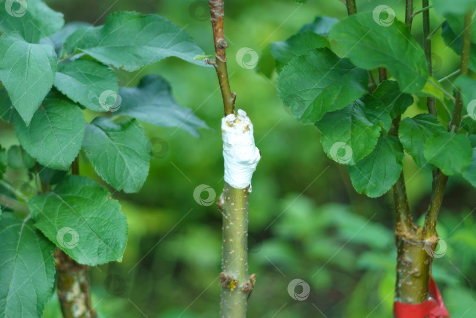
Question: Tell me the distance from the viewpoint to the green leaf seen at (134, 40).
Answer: 45.7 cm

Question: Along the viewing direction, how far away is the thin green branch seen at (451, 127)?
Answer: 42.1 cm

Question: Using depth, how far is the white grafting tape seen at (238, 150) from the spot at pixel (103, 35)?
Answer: 12.5 cm

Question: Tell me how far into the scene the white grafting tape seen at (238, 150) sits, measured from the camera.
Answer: 41.6 cm

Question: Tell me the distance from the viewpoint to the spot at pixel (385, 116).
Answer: 41.3 cm

